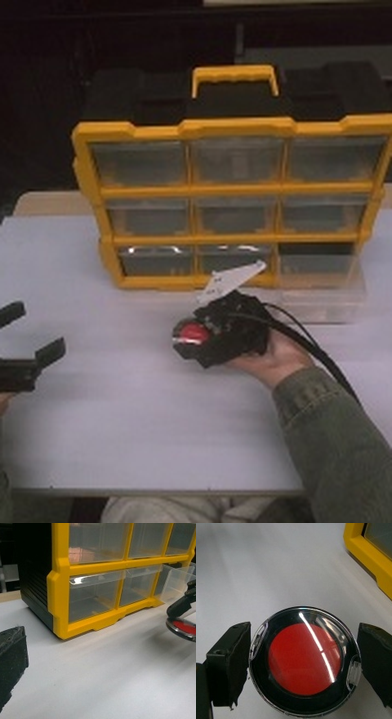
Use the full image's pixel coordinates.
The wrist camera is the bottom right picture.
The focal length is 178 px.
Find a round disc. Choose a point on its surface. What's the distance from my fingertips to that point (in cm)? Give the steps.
Where the fingertips would meet: at (300, 631), depth ≈ 11.2 cm
Round disc: at (304, 659), depth ≈ 8.5 cm
Forward = object depth − fingertip depth = 8.5 − 11.2 = -2.7 cm
Right of the fingertips ≈ 0.0 cm
Down from the fingertips ≈ 1.2 cm
Total distance = √(forward² + right² + down²) = √((-2.7)² + 0.0² + 1.2²) = 3.0 cm
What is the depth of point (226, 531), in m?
0.289
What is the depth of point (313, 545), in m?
0.252
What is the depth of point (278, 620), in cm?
9.2
